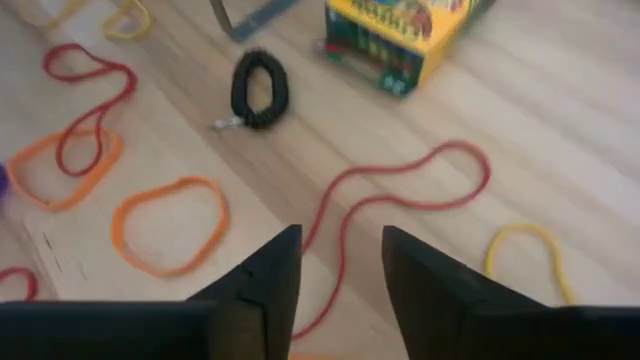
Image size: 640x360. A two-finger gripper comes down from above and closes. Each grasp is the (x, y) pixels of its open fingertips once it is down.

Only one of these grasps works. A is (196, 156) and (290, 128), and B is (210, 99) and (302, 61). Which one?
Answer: B

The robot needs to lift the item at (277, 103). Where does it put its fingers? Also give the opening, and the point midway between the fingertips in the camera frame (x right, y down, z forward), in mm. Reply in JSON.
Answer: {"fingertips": [[216, 100], [305, 79]], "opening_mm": 57, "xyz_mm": [-36, -59, 205]}

